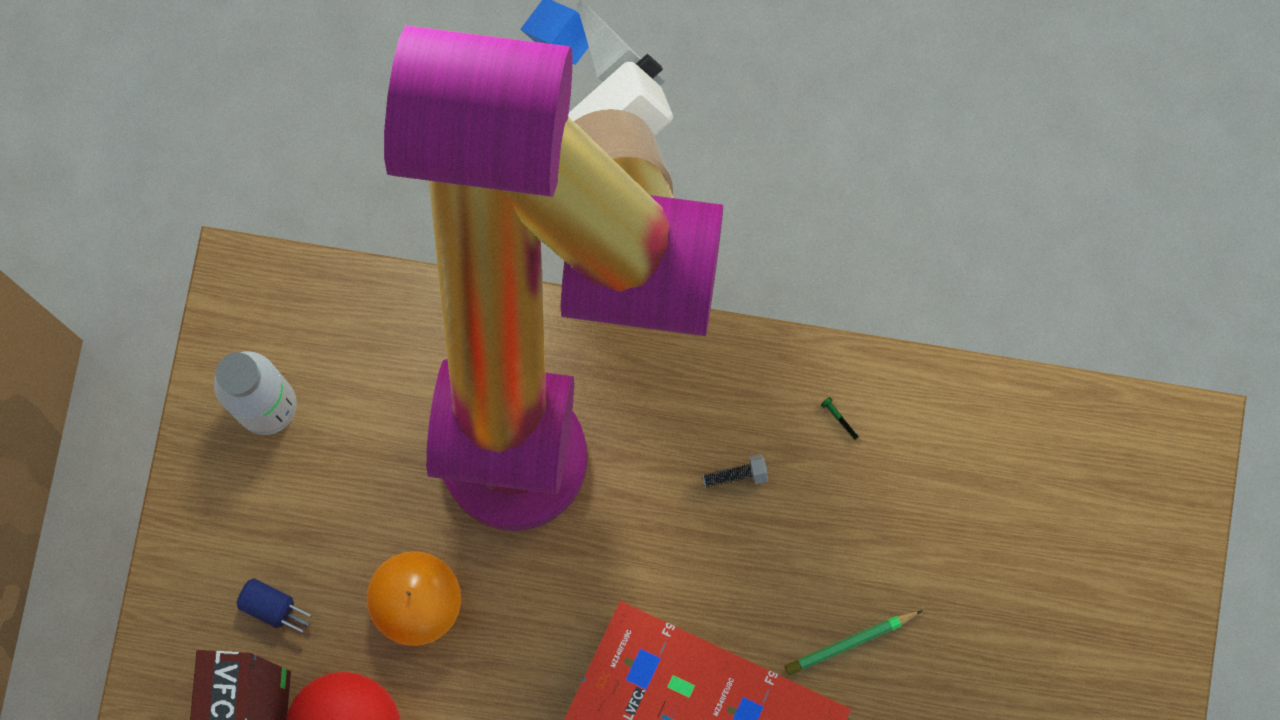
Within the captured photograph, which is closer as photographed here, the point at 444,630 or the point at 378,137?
the point at 444,630

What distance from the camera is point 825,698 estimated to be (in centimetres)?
177.2

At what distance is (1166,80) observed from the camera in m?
2.615

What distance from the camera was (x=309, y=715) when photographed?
1.737 metres

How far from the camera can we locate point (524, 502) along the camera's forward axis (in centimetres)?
180.3

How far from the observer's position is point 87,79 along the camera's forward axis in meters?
2.635

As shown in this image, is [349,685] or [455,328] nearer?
[455,328]

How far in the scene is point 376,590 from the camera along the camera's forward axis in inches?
69.81

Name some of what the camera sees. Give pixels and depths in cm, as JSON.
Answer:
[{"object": "bottle", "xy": [254, 392], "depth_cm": 174.9}]

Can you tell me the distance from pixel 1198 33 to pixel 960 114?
27.2cm

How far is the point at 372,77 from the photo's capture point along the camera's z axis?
103.56 inches

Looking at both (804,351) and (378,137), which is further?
(378,137)

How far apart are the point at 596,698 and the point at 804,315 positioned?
872 mm

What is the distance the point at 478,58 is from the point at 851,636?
0.665 meters

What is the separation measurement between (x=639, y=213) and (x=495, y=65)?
0.563ft

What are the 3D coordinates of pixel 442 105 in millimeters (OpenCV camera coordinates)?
(-105, -135, 1301)

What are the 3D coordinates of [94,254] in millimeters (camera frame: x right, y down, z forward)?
(-578, -112, 2597)

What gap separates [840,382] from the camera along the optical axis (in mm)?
1852
